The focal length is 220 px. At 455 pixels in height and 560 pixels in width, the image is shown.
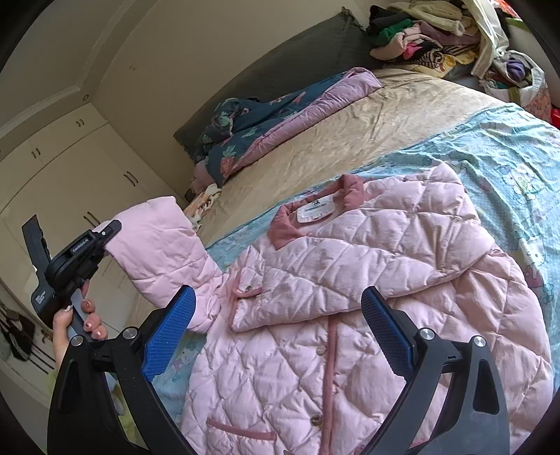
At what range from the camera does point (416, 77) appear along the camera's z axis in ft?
2.230

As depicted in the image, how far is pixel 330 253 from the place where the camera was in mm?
317

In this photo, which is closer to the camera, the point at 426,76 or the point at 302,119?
the point at 426,76

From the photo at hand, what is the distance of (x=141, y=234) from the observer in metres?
0.286

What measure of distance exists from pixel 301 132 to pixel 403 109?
0.620 m

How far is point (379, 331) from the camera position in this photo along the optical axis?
0.087 metres

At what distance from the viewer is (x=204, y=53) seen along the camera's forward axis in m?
1.545

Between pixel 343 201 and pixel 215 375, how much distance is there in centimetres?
41.1

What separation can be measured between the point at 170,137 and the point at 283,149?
188.7 cm

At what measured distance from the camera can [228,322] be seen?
0.388m

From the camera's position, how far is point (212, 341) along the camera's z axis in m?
0.378

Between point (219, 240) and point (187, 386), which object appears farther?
point (219, 240)

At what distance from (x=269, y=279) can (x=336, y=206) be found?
0.211m

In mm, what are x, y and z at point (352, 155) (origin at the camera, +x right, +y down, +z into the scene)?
(224, -223, 593)

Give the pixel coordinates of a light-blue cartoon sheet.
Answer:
[490, 158]

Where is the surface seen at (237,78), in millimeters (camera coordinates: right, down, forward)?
(-388, -1446, 1657)

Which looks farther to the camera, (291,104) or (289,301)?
(291,104)

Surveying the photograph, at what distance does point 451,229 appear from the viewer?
209 mm
